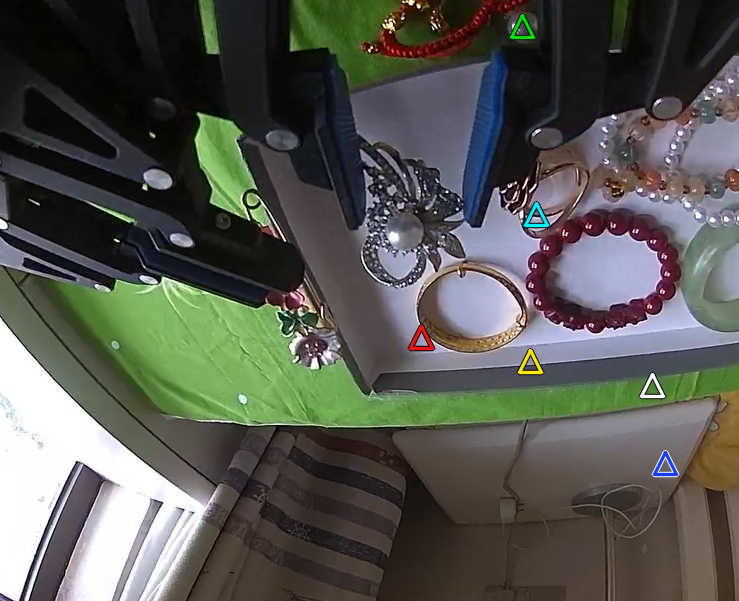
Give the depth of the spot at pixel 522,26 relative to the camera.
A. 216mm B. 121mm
B
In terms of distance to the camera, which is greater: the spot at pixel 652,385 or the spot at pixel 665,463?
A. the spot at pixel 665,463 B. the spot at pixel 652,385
A
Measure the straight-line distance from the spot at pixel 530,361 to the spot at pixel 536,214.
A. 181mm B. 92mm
B
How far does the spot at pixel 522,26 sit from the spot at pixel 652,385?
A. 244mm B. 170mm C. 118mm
A
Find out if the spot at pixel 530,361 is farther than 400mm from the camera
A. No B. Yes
A
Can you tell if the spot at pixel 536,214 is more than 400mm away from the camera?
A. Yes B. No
B
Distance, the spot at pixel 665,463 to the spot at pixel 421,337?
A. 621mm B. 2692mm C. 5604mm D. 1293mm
A
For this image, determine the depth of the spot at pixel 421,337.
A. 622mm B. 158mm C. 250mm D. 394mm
C
